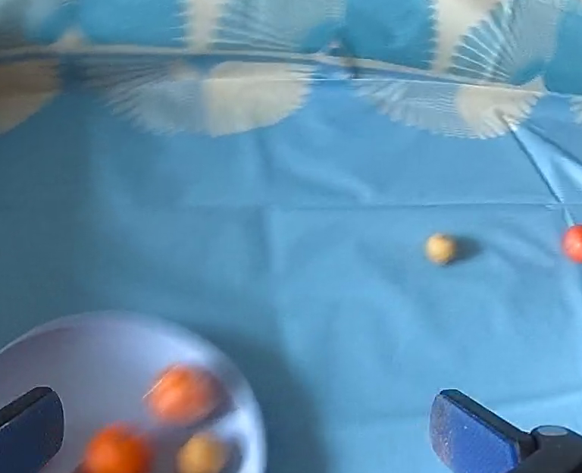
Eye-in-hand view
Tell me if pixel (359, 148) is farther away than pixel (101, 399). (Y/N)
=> Y
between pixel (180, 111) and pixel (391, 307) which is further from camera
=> pixel (180, 111)
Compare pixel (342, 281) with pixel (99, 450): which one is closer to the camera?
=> pixel (99, 450)
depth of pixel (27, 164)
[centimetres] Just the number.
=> 51.5
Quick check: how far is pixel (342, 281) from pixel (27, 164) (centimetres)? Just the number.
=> 32.7
